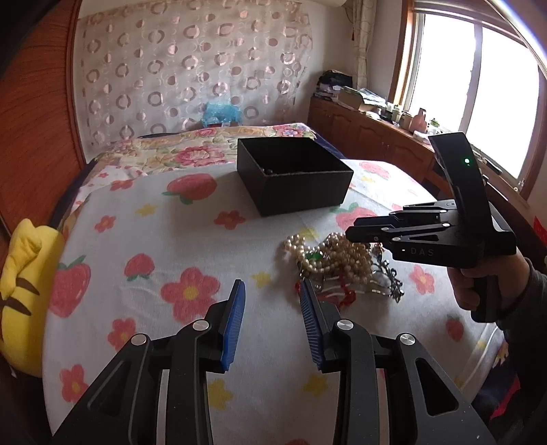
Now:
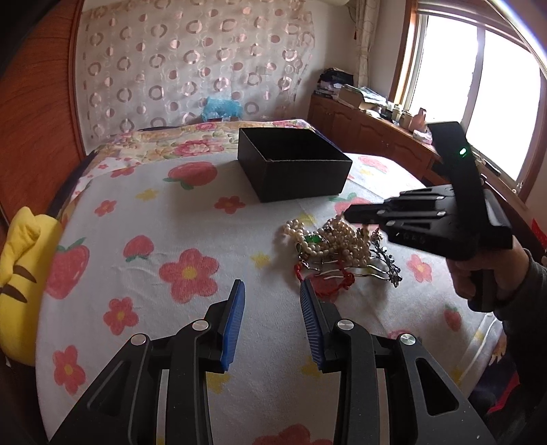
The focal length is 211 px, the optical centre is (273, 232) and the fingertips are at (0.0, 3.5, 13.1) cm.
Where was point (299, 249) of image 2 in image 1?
[300, 267]
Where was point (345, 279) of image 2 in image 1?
[346, 296]
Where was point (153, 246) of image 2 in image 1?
[153, 264]
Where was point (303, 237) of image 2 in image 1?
[304, 254]
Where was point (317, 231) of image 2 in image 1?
[318, 246]
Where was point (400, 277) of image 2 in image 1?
[402, 292]
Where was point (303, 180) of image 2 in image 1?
[303, 193]
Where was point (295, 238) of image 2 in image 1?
[296, 255]
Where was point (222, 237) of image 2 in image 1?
[222, 254]
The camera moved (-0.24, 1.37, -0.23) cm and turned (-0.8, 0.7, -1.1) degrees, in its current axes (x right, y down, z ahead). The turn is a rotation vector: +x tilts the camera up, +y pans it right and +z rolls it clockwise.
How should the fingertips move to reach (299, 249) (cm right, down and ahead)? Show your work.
Match in image 1: (300, 267)
Lens distortion: small
Corrected for the turn = (300, 267) rotated by (0.8, -0.7, 1.1) degrees = (297, 264)
Disparity in y = 264 - 249 = 15 px
Pixels from centre = 264 - 232 = 32 px
Depth = (focal length · move down - pixels from centre · move ahead) / disparity = (211 · 1.37 - 32 · (-0.23)) / 15 = (289.07 - (-7.36)) / 15 = 296.43 / 15 = 19.8 cm
Right of the camera = (x - centre x) · depth / focal length = (299 - 273) · 19.8 / 211 = 2.4 cm
Down from the camera = (y - centre y) · depth / focal length = (249 - 232) · 19.8 / 211 = 1.6 cm
Offset = (right, down, depth) - fingertips = (2.4, 1.6, 19.8) - (0.0, 3.5, 13.1) = (2.4, -1.9, 6.7) cm
Between the fingers? no
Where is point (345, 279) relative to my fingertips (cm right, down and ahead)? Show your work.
Match in image 1: (346, 296)
Lens distortion: too large to triangulate
Depth ≈ 17.6 cm
Right of the camera ≈ 6.4 cm
Down from the camera ≈ 4.1 cm
Offset = (right, down, depth) - fingertips = (6.4, 4.1, 17.6) - (0.0, 3.5, 13.1) = (6.4, 0.6, 4.5) cm
Between the fingers? no
